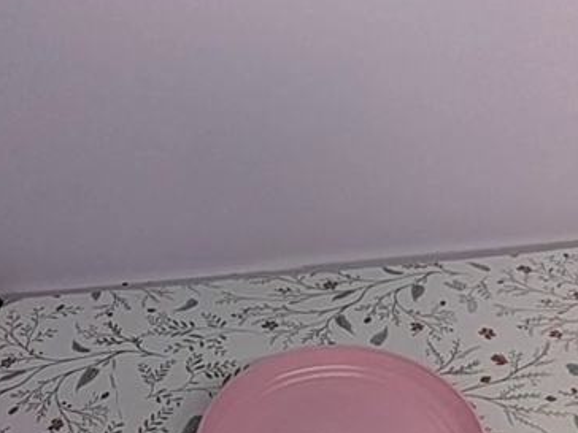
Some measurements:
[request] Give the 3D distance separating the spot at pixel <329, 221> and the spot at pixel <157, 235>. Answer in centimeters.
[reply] 19.3 cm
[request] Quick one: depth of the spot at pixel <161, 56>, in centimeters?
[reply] 50.4 cm
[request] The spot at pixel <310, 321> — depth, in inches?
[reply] 20.6 in
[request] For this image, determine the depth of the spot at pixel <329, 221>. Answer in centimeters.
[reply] 61.2 cm
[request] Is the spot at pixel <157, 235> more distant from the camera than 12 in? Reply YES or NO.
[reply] YES
